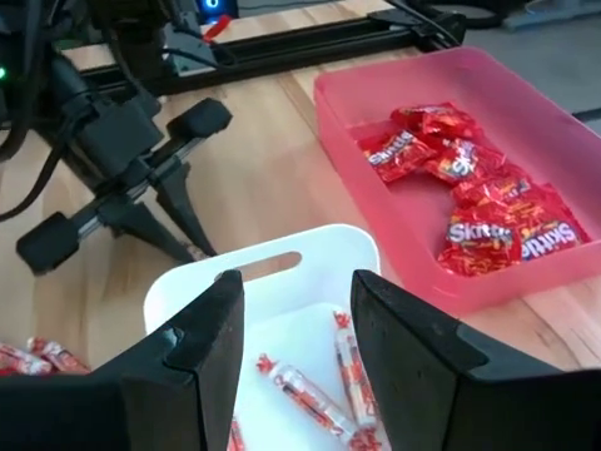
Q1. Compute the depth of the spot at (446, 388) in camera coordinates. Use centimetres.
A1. 6.4

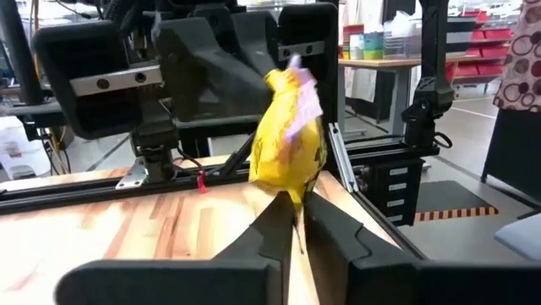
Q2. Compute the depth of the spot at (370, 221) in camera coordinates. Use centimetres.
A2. 42.6

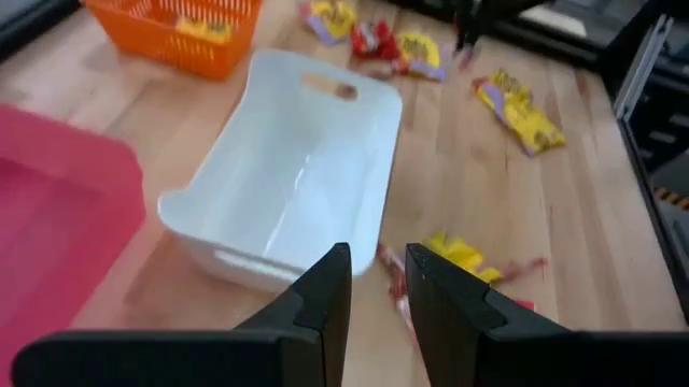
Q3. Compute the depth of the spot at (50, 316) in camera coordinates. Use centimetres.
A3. 20.8

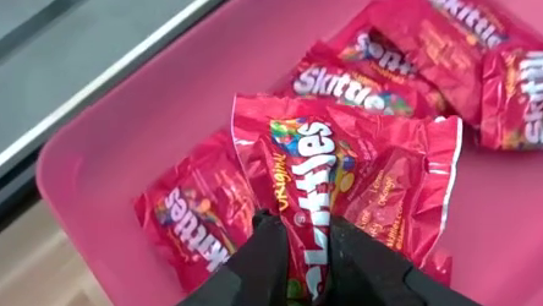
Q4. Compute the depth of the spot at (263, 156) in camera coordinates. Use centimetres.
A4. 10.7

